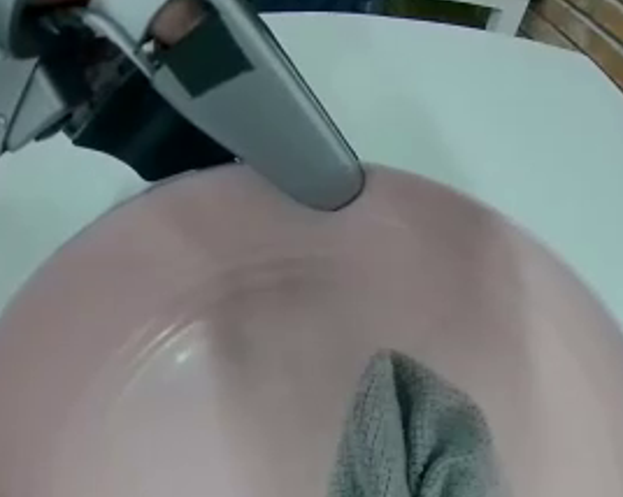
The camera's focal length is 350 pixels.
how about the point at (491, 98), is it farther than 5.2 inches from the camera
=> yes
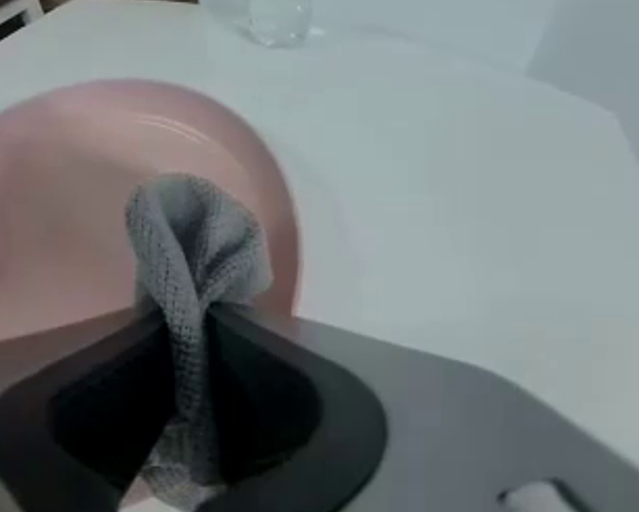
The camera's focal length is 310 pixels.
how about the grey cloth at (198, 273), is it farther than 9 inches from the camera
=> no
